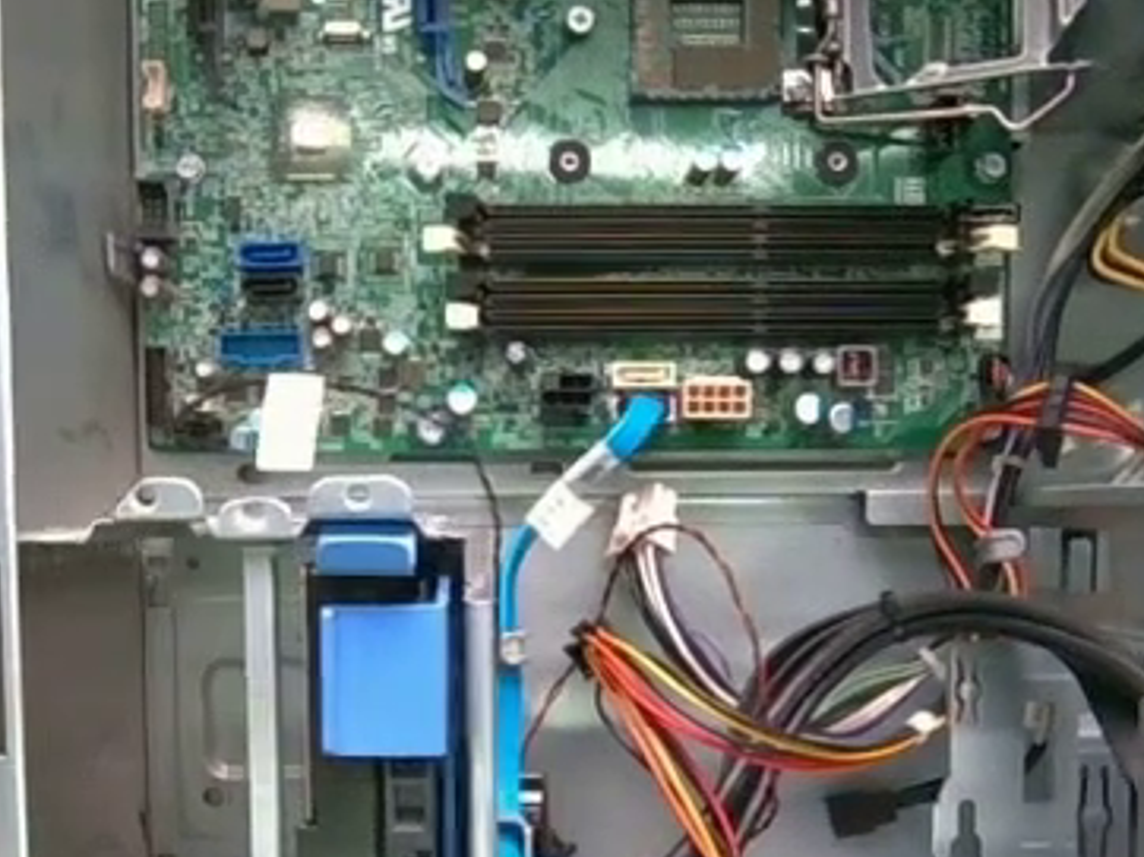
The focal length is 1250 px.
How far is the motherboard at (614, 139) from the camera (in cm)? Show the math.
Real size ≈ 24.3 cm
Opposite edges: (137, 139), (1009, 139)
Apparent size = 1009 - 137 = 872 px
Depth = focal length × real size / apparent size = 1250 × 24.3 / 872 = 34.8 cm
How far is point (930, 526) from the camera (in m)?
0.364
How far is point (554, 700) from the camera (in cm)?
36.8
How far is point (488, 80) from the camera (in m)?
0.346
